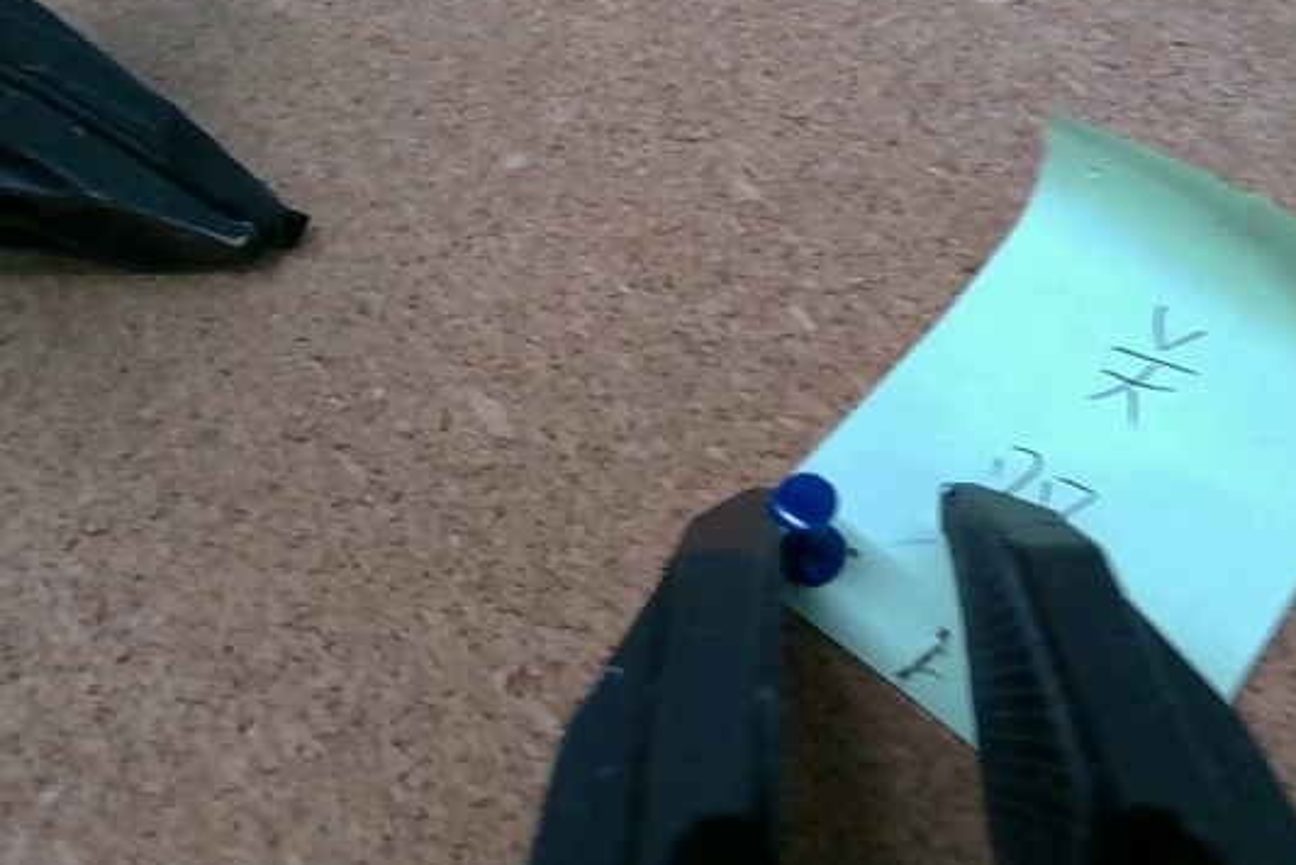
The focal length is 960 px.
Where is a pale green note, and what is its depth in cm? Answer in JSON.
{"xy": [1172, 364], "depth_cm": 11.8}
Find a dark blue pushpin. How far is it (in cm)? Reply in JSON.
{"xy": [805, 503], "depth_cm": 9.7}
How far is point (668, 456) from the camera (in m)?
0.114
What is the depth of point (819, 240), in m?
0.132
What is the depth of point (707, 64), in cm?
15.5
